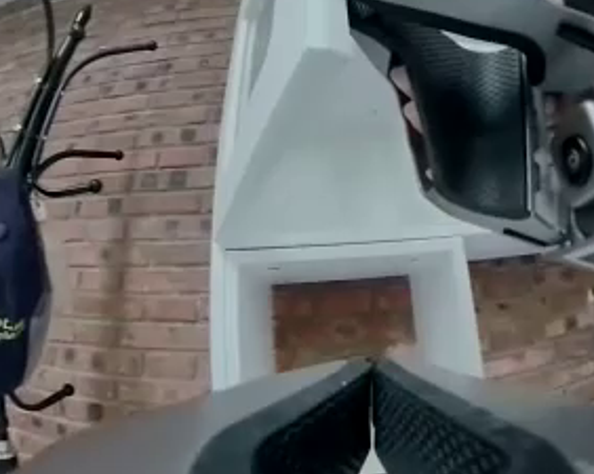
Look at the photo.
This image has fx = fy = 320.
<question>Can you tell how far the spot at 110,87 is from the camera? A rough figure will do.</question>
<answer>Approximately 86 cm.</answer>
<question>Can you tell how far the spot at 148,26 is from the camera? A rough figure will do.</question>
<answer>Approximately 92 cm.</answer>
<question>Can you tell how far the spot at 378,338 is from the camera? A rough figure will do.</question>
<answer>Approximately 62 cm.</answer>
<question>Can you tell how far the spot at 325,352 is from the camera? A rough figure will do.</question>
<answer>Approximately 63 cm.</answer>
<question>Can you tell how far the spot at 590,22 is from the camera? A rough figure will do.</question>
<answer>Approximately 7 cm.</answer>
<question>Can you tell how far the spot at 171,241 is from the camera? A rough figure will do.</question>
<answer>Approximately 72 cm.</answer>
